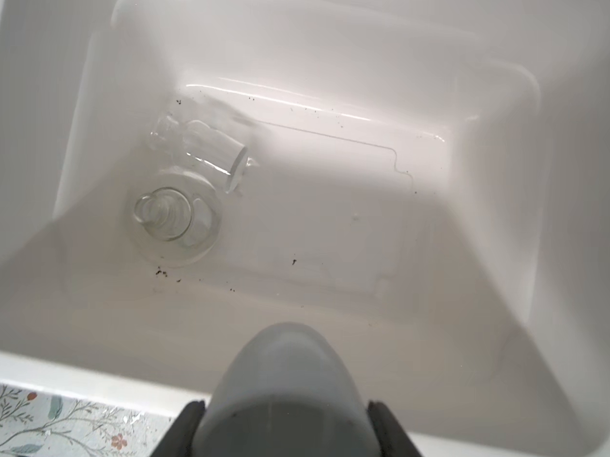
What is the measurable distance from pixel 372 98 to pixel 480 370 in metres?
0.22

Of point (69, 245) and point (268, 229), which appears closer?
point (69, 245)

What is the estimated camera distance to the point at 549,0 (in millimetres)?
184

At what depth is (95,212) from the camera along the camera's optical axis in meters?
0.22

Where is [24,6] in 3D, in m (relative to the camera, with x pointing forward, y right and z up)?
(0.150, -0.134, 0.099)

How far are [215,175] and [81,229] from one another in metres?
0.11

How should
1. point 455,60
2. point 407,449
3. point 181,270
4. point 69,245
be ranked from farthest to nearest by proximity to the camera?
point 181,270, point 455,60, point 69,245, point 407,449

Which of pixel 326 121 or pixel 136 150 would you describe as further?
pixel 326 121

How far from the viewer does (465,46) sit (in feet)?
0.73

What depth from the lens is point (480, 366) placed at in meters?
0.23

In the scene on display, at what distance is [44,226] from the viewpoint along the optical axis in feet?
0.59

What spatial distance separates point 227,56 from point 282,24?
2.61 inches

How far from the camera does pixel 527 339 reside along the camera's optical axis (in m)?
0.20

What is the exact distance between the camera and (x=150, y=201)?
0.23 m

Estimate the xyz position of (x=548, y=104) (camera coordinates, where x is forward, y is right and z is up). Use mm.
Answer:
(223, 158, 75)

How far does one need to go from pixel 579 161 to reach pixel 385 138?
161 millimetres

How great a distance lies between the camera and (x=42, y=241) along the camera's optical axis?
0.18 m

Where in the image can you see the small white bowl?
(285,425)

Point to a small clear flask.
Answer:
(172,214)
